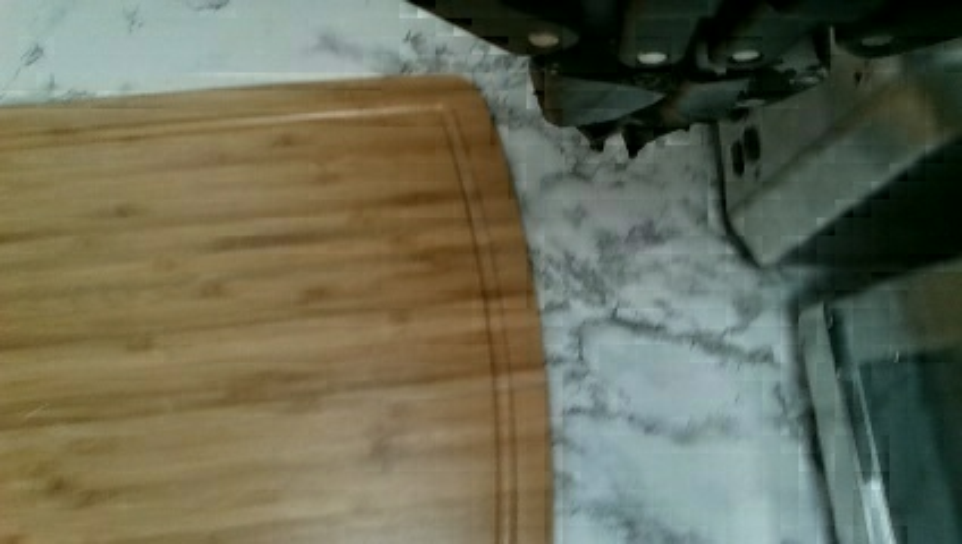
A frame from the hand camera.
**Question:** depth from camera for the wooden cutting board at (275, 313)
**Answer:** 0.335 m

